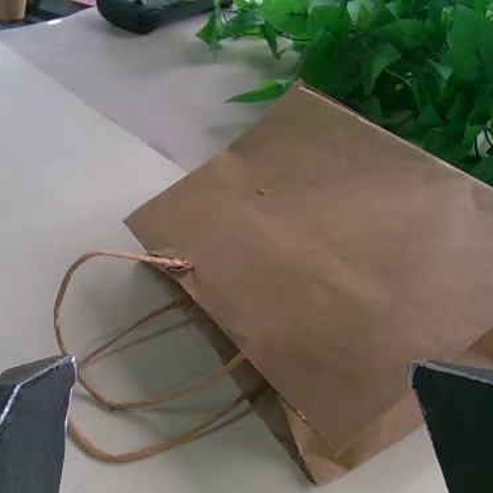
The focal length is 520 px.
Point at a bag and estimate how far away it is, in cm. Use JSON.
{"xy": [338, 257], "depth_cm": 26.0}
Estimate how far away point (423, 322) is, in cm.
22.7
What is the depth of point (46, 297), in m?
0.319
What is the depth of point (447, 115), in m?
0.388
